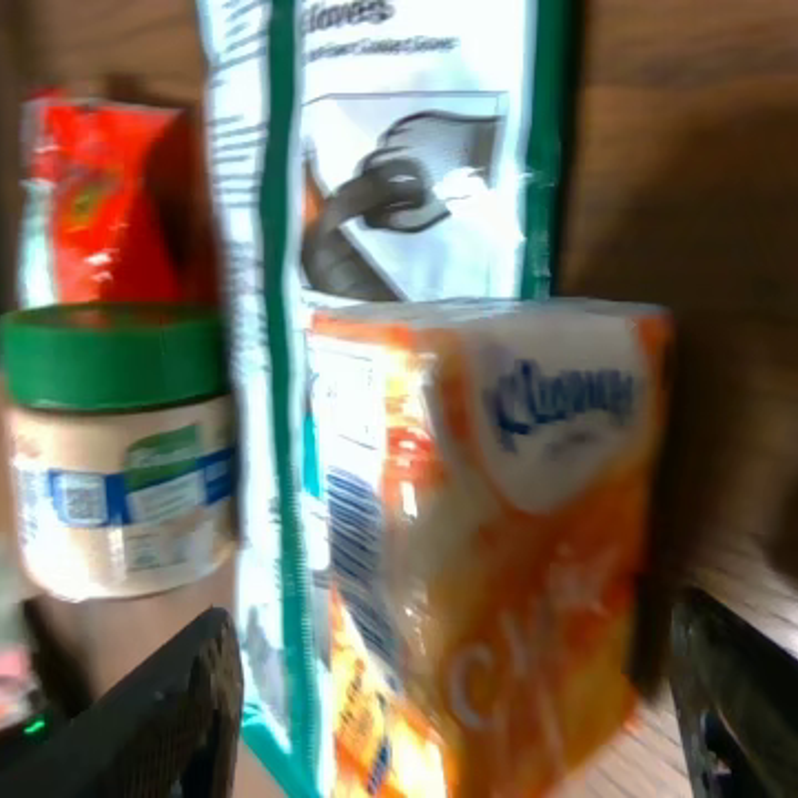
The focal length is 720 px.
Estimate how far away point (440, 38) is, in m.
0.123
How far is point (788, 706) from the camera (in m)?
0.065
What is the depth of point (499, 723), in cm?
9.3
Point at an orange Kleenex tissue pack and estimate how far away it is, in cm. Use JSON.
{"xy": [490, 397], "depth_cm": 8.4}
